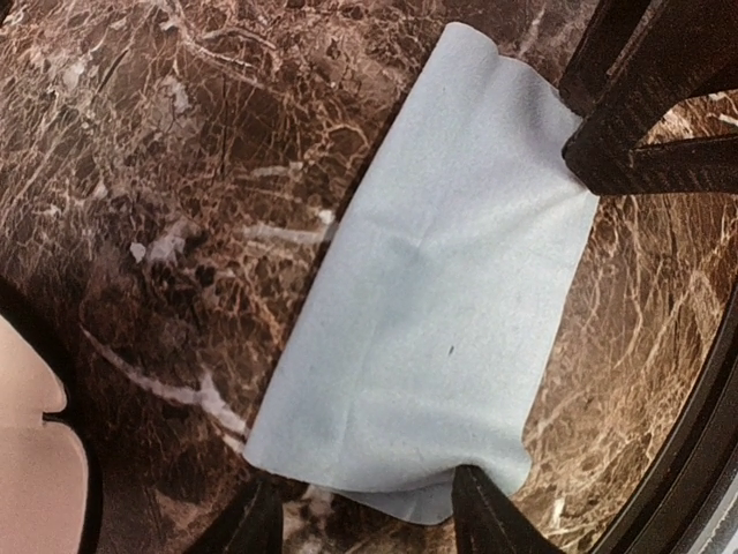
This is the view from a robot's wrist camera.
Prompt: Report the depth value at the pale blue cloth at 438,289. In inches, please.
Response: Depth: 3.8 inches.

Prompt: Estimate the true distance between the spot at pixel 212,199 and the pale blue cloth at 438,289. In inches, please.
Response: My estimate is 2.5 inches.

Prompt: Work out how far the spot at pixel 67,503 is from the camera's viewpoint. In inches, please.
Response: The camera is 2.9 inches from the spot at pixel 67,503.

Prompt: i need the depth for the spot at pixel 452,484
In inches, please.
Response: 3.7 inches or so.

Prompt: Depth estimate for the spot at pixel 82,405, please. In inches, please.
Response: 3.9 inches.

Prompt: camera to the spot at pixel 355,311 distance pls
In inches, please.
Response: The camera is 3.8 inches from the spot at pixel 355,311.

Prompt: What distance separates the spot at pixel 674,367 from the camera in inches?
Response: Close to 4.0 inches.

